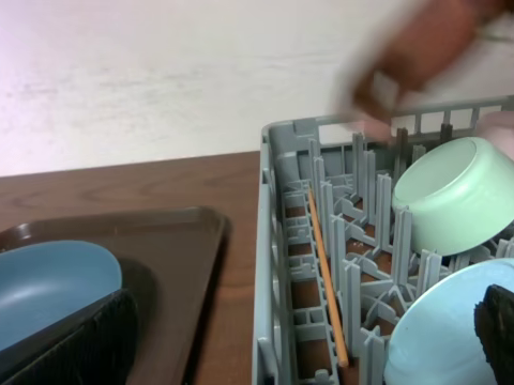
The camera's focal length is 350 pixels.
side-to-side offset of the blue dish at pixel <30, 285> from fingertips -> left by 27.0 cm
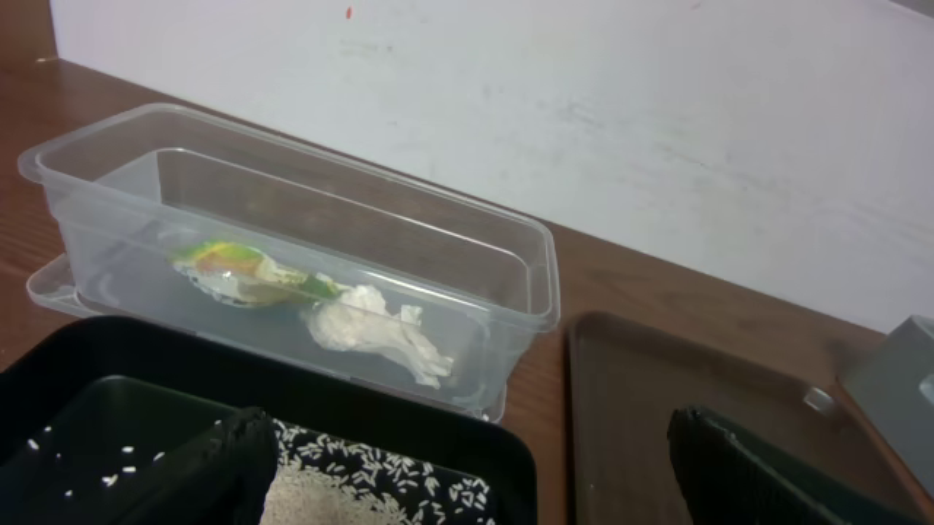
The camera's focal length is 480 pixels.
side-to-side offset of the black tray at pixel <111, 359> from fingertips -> left by 20.4 cm
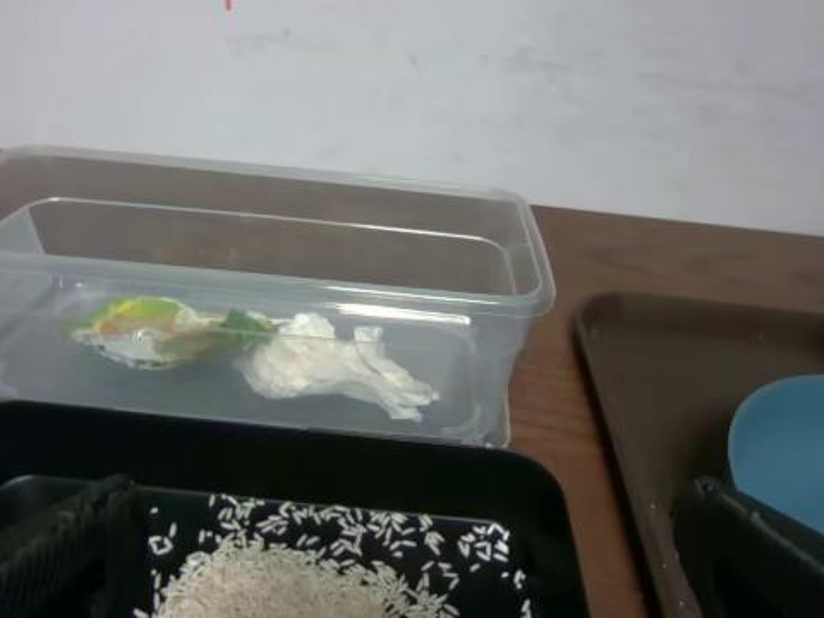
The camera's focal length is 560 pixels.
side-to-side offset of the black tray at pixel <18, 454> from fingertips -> left by 18.0 cm
